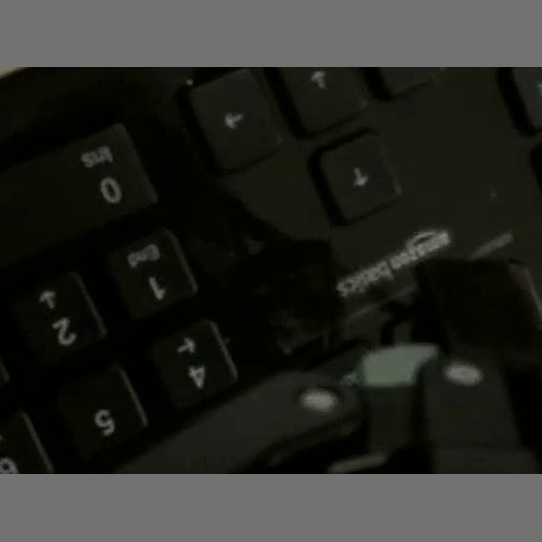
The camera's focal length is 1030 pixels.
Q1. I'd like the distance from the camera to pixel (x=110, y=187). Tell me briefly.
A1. Its depth is about 19.0 centimetres.

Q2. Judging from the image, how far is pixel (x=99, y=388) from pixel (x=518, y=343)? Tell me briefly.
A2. roughly 8.5 centimetres

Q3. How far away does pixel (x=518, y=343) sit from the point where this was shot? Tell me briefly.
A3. Somewhere near 14.0 centimetres.

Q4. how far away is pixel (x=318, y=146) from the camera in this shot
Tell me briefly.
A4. Close to 20.4 centimetres.

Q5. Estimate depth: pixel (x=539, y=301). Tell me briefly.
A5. Maybe 21.8 centimetres.

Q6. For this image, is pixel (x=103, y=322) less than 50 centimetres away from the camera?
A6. yes

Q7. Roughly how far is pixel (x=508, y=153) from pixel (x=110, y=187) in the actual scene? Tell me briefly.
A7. About 8.4 centimetres.

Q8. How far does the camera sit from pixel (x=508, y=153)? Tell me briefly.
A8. About 21.6 centimetres from the camera.

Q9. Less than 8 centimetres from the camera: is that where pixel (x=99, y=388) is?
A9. no

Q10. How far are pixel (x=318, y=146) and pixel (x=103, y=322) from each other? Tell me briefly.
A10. The distance is about 5.4 centimetres.

